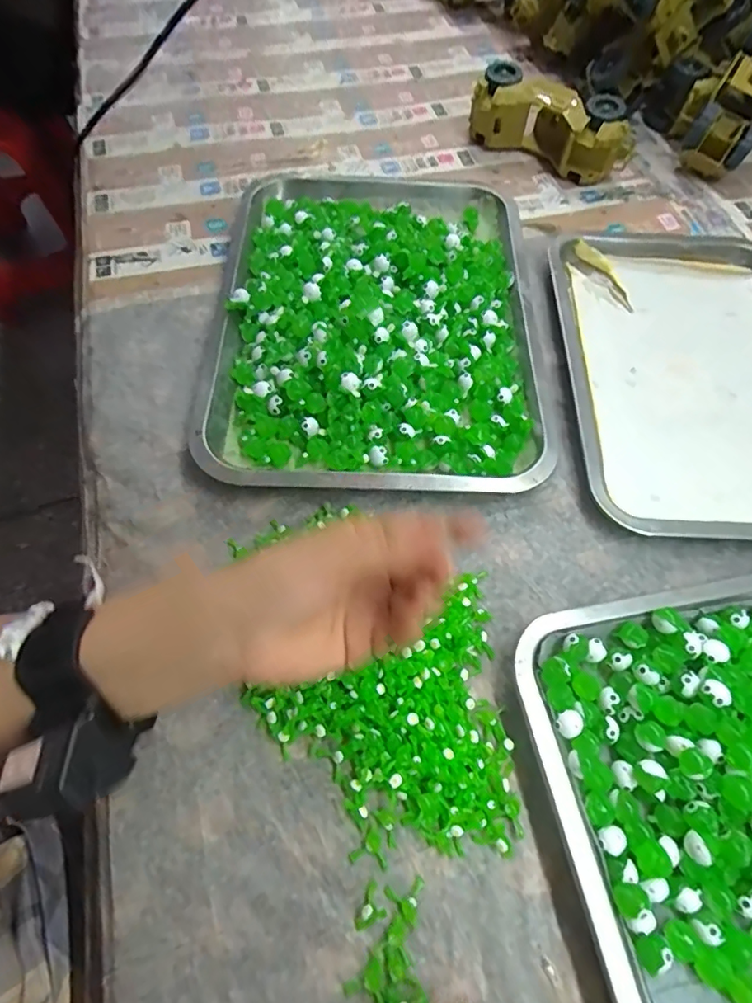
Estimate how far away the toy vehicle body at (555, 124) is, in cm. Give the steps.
Opposite edges: (472, 97), (632, 152)
Actual size ≈ 17.7 cm
Apparent size = √((632 − 472)² + (152 − 97)²) = 169 px
Focal length ≈ 540 px
Distance = focal length × actual size / apparent size = 540 × 17.7 / 169 = 56.6 cm
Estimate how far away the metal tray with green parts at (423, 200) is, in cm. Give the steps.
Opposite edges: (188, 445), (555, 448)
Actual size ≈ 31.1 cm
Apparent size = √((555 − 188)² + (448 − 445)²) = 367 px
Distance = focal length × actual size / apparent size = 540 × 31.1 / 367 = 45.8 cm
